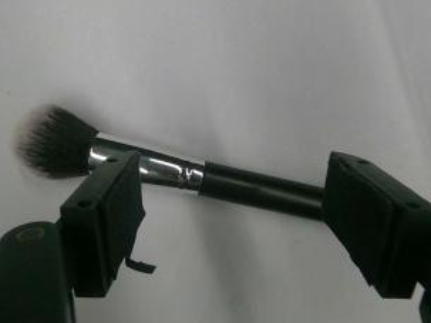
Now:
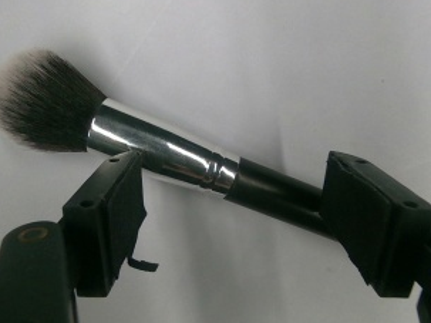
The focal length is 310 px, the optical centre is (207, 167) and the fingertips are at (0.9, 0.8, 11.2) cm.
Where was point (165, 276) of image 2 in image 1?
[160, 280]
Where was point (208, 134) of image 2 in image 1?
[180, 148]
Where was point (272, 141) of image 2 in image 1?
[231, 147]
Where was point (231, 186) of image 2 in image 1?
[202, 183]
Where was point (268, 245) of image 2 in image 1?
[247, 236]
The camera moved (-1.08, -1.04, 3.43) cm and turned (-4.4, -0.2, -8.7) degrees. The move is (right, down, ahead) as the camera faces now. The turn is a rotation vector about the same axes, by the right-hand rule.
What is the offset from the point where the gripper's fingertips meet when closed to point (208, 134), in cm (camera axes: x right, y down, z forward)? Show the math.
In image 1: (180, 148)
Lens distortion: small
With the camera's turn undone = (180, 148) rotated by (4.4, 0.2, 8.7) degrees = (186, 120)
Parallax in x = 186 - 208 = -22 px
Pixels from centre = 186 - 207 = -21 px
Depth = (focal length * move right - pixels from centre * move ahead) / parallax = (310 * (-1.08) - (-21) * 3.43) / (-22) = (-334.8 - (-72.03)) / (-22) = -262.77 / (-22) = 11.9 cm
Right of the camera = (x - centre x) * depth / focal length = (208 - 207) * 11.9 / 310 = 0.0 cm
Down from the camera = (y - centre y) * depth / focal length = (134 - 167) * 11.9 / 310 = -1.3 cm
From the fingertips = (right, down, depth) - fingertips = (0.0, -1.3, 11.9) - (0.9, 0.8, 11.2) = (-0.9, -2.1, 0.7) cm
Between the fingers? maybe
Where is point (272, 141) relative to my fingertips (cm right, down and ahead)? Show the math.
In image 1: (231, 147)
Lens distortion: small
With the camera's turn undone = (231, 147) rotated by (4.4, 0.2, 8.7) degrees = (237, 127)
Parallax in x = 237 - 272 = -35 px
Pixels from centre = 237 - 207 = 30 px
Depth = (focal length * move right - pixels from centre * move ahead) / parallax = (310 * (-1.08) - 30 * 3.43) / (-35) = (-334.8 - 102.9) / (-35) = -437.7 / (-35) = 12.5 cm
Right of the camera = (x - centre x) * depth / focal length = (272 - 207) * 12.5 / 310 = 2.6 cm
Down from the camera = (y - centre y) * depth / focal length = (141 - 167) * 12.5 / 310 = -1.0 cm
From the fingertips = (right, down, depth) - fingertips = (2.6, -1.0, 12.5) - (0.9, 0.8, 11.2) = (1.7, -1.8, 1.3) cm
Between the fingers? no
